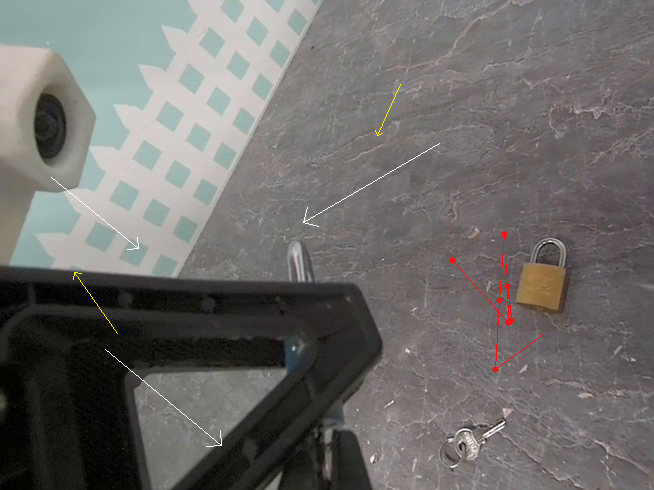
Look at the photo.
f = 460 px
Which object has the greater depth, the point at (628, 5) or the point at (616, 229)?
the point at (628, 5)
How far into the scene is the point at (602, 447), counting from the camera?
about 0.233 meters
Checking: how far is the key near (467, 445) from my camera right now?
about 0.276 meters
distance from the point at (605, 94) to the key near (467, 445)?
about 0.229 meters
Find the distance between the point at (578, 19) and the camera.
about 0.336 meters
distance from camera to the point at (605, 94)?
about 0.300 meters
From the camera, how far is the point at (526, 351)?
about 0.275 meters
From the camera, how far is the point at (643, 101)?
about 0.280 meters
